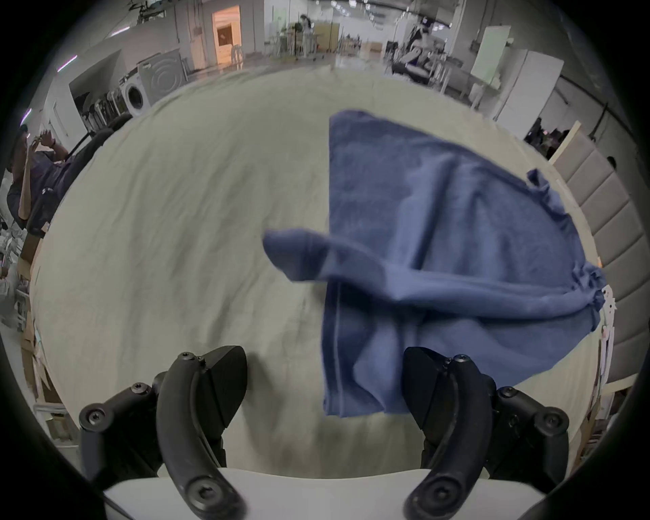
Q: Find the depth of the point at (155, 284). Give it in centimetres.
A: approximately 12.1 cm
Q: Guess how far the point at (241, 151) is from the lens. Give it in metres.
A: approximately 0.196 m
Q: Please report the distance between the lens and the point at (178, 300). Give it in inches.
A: approximately 4.7 in
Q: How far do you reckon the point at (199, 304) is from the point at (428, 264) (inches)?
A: approximately 7.2 in
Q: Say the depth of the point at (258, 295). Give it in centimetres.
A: approximately 13.0 cm
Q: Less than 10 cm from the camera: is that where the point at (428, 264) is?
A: no
